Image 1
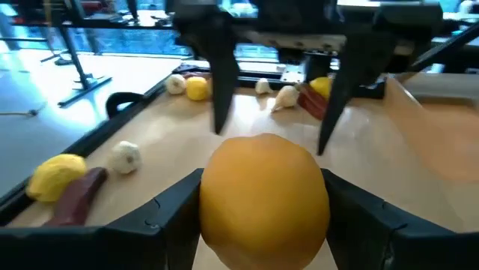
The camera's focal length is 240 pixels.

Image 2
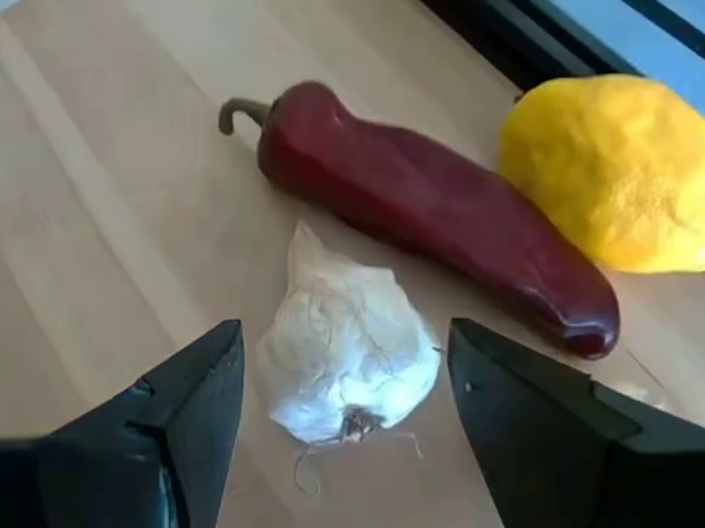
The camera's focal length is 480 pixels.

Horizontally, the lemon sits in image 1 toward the left.
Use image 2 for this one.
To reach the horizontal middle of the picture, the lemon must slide left.
